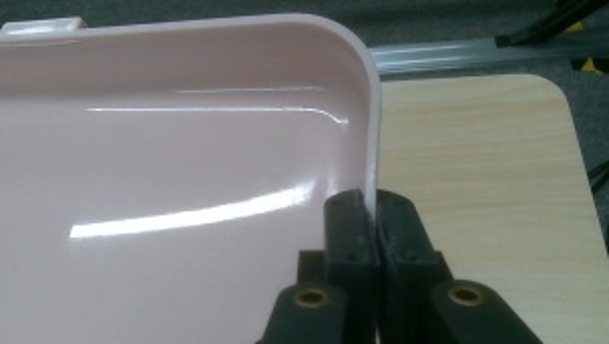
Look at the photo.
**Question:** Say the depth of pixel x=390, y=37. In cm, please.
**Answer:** 116.2 centimeters

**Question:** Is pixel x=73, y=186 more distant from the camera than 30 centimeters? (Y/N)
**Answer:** N

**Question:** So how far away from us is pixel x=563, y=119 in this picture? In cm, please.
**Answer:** 26.2 centimeters

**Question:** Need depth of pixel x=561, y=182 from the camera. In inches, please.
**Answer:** 9.5 inches

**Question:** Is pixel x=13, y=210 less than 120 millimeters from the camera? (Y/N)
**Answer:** N

